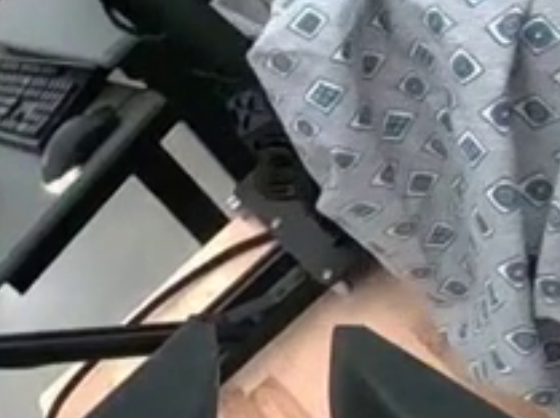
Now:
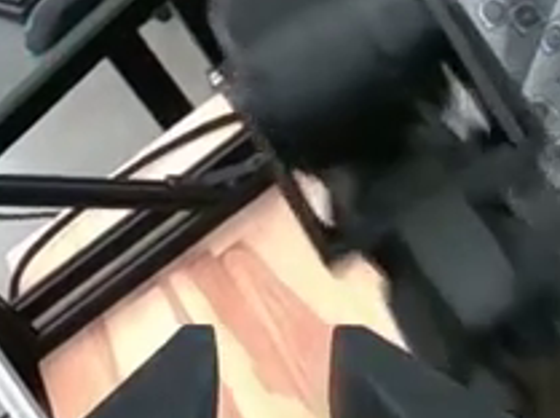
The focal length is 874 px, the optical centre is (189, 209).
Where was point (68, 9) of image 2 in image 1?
[81, 141]
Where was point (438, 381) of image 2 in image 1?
on the gripper
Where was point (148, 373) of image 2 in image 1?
on the gripper
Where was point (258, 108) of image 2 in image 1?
moved
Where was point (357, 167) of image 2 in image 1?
moved
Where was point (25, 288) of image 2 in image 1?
out of view
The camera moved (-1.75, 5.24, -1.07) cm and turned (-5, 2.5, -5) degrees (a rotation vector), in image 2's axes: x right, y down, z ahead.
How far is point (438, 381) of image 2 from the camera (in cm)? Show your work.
Match in image 1: it moves with the camera, so can't triangulate
Depth by eye ≈ 8.7 cm
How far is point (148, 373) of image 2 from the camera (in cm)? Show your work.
Match in image 1: it moves with the camera, so can't triangulate
Depth by eye ≈ 8.9 cm
